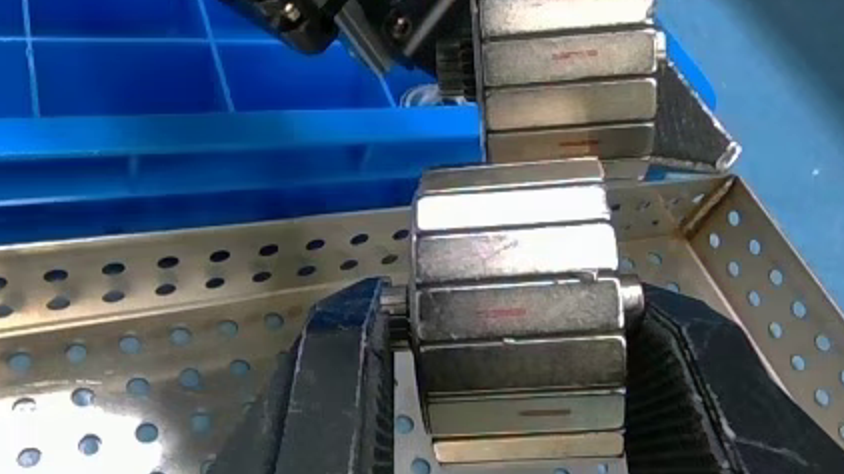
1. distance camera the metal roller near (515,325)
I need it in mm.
Approx. 82 millimetres.
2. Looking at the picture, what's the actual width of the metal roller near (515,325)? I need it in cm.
Approx. 2.5 centimetres.
